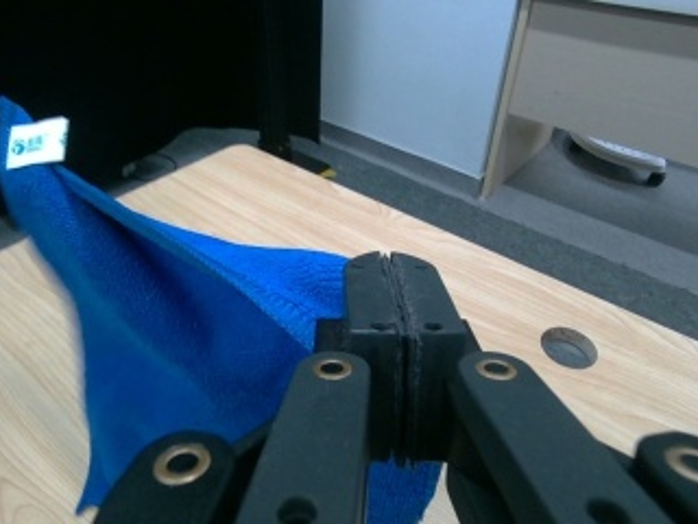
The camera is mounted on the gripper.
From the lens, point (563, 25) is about 1297 millimeters away.
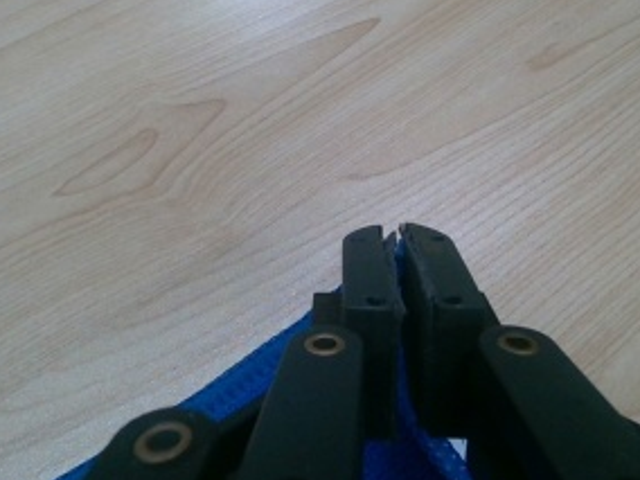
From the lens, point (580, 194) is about 165 millimeters away.
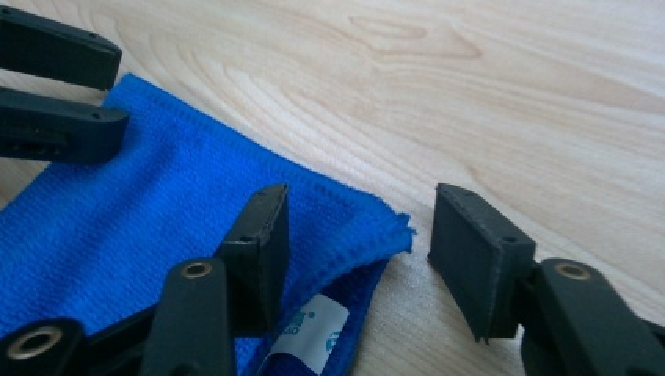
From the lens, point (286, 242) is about 88 millimeters away.
